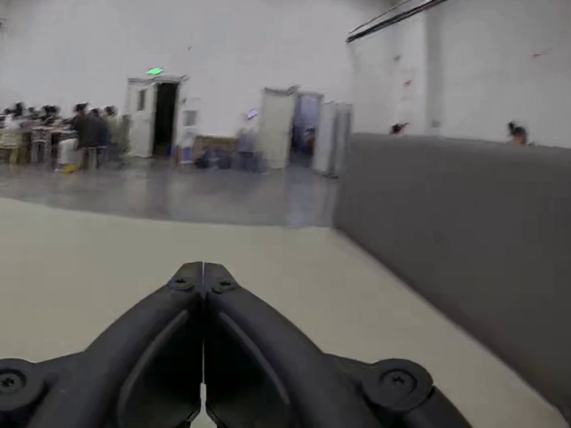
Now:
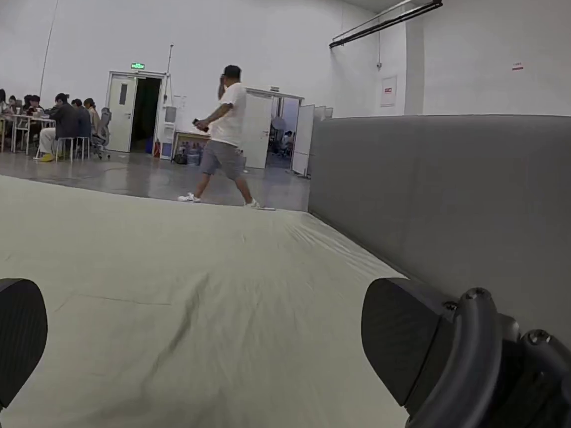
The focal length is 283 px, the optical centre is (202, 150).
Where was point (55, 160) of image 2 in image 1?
[76, 170]
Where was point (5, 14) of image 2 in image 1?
[19, 26]
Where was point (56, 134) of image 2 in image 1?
[77, 145]
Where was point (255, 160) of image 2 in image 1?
[276, 161]
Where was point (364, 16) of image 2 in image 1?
[381, 7]
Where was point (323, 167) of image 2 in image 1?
[348, 187]
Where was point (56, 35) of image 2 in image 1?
[72, 44]
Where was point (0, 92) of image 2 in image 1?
[18, 105]
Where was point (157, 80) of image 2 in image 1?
[174, 84]
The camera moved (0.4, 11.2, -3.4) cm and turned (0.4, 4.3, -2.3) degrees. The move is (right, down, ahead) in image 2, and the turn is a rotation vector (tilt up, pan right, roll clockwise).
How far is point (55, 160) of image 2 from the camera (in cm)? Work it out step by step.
In image 1: (76, 170)
Lens distortion: too large to triangulate
Estimated depth ≈ 466.6 cm
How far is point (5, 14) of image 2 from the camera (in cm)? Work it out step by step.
In image 1: (19, 26)
Lens distortion: too large to triangulate
Estimated depth ≈ 643.5 cm
